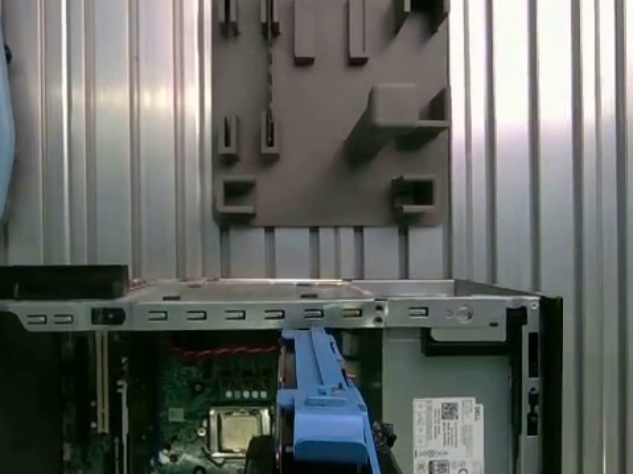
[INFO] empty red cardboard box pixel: Not in frame.
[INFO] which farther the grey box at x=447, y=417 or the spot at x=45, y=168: spot at x=45, y=168
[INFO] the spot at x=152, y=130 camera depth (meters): 0.458
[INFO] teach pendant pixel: Not in view.
